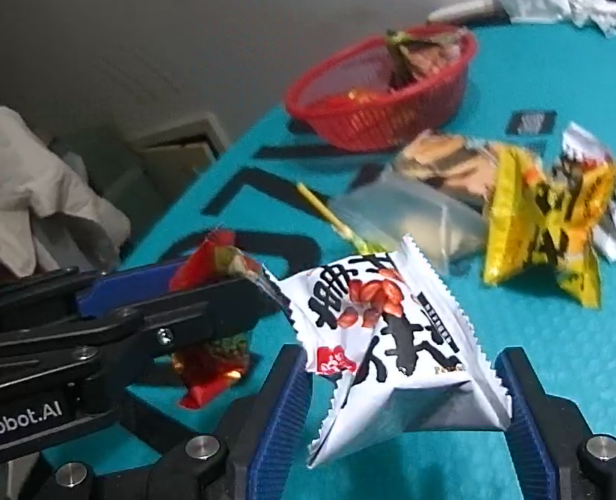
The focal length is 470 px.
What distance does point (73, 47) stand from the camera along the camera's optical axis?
1.103m

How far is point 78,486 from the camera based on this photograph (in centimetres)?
6.9

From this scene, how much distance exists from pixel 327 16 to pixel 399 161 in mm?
514

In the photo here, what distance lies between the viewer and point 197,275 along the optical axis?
6.03 inches

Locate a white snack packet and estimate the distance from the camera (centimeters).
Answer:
(391,332), 10.6 centimeters

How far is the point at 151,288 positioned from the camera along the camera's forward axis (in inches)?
6.93

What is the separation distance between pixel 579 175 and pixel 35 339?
0.836ft

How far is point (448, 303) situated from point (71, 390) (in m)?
0.094

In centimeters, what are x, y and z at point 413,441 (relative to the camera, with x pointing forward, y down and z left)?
(19.4, 8.7, -4.5)

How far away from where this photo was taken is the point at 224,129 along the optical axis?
1049 millimetres

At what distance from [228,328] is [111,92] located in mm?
1228

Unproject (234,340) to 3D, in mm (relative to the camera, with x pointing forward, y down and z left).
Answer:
(162, 32, 27)

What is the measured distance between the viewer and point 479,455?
0.571 ft

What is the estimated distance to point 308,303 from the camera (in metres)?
0.127

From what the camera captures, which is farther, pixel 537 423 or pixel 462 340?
pixel 462 340

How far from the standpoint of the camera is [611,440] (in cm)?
6.6

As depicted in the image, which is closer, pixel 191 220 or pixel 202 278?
pixel 202 278

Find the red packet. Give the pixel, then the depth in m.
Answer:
(215, 368), 0.160 m

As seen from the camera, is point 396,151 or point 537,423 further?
point 396,151
